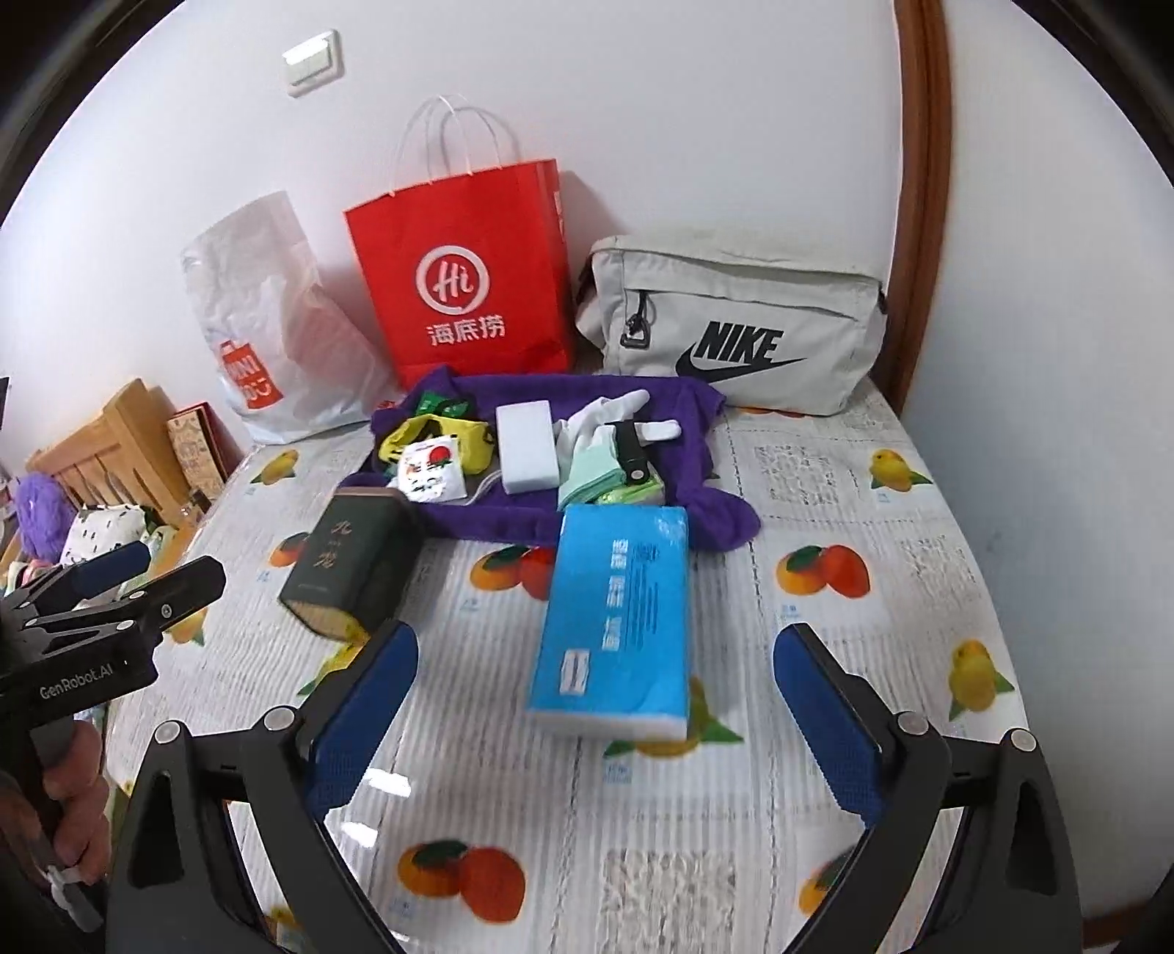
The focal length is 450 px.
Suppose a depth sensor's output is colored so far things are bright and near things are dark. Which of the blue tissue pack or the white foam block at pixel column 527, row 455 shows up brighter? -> the white foam block
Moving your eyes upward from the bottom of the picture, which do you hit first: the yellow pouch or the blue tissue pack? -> the blue tissue pack
